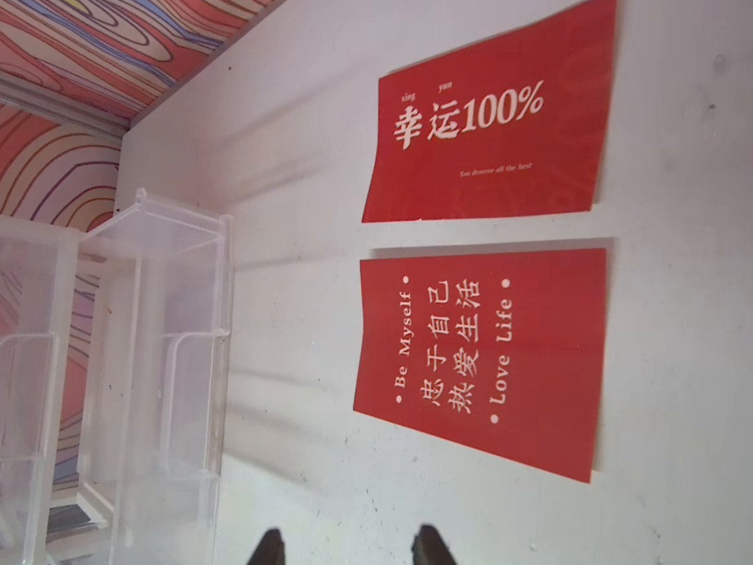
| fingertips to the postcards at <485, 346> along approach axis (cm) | 13.3 |
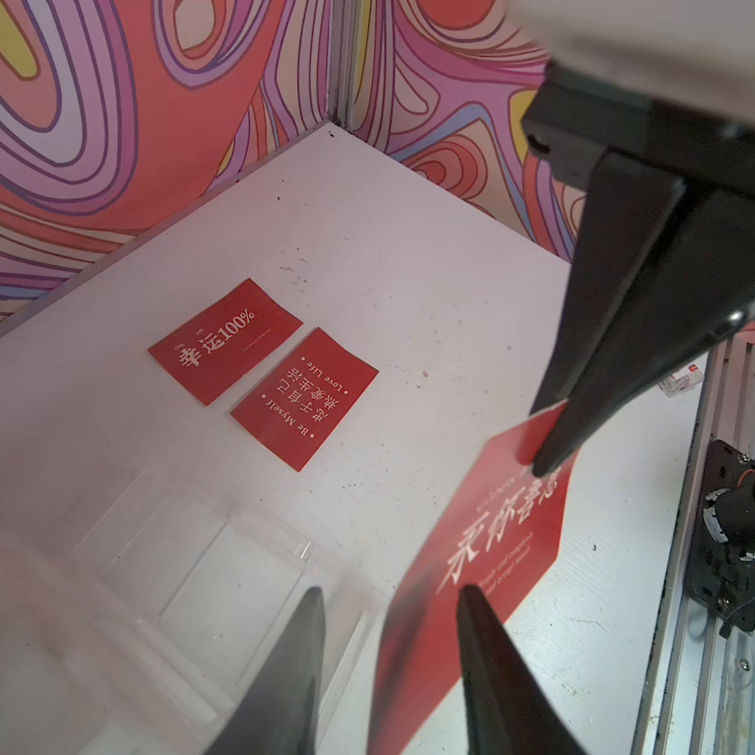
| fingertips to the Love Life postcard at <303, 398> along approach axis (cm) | 34.7 |
